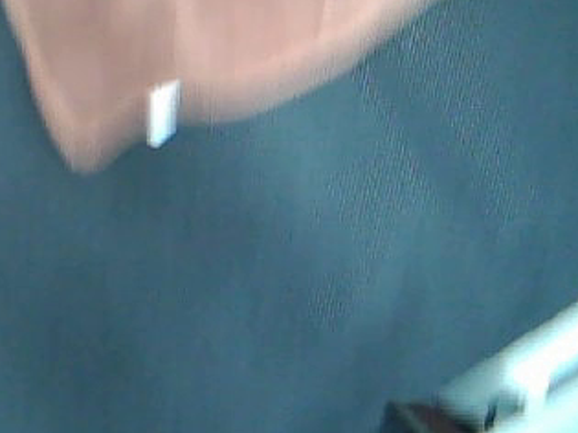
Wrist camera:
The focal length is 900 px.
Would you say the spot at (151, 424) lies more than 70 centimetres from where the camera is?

no

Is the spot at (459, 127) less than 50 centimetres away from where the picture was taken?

yes

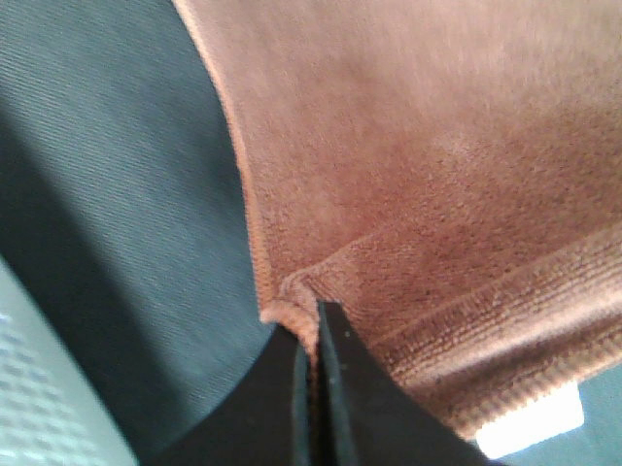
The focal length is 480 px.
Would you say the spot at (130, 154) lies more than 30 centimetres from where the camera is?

no

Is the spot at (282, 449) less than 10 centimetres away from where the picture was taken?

yes

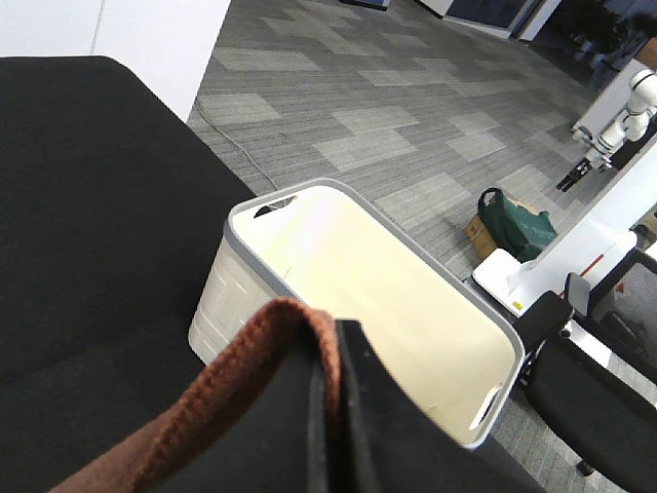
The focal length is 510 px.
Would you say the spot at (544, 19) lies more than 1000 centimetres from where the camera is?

no

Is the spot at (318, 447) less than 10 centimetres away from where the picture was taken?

yes

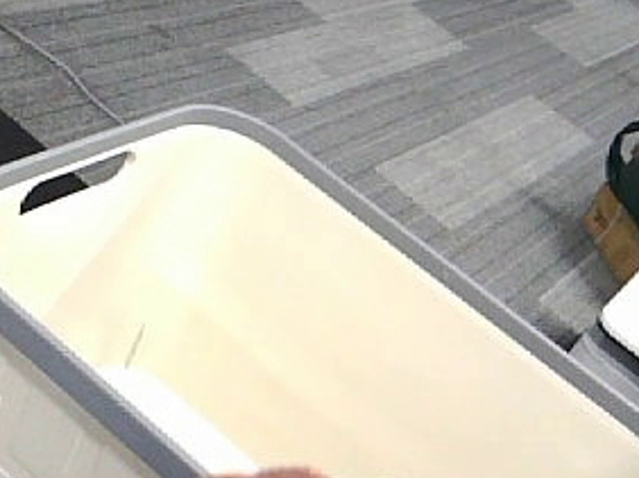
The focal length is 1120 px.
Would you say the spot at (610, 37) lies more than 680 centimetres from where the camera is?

no

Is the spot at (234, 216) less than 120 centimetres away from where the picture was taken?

yes

